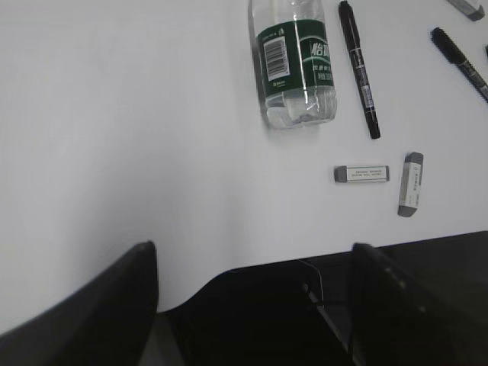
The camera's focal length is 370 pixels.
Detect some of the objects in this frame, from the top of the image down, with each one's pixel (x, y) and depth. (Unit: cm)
black marker pen: [346, 15], 36.5 cm
black marker pen: [440, 38], 40.7 cm
clear plastic water bottle: [296, 74], 29.1 cm
small gray eraser: [413, 163], 38.5 cm
small gray eraser: [340, 173], 35.4 cm

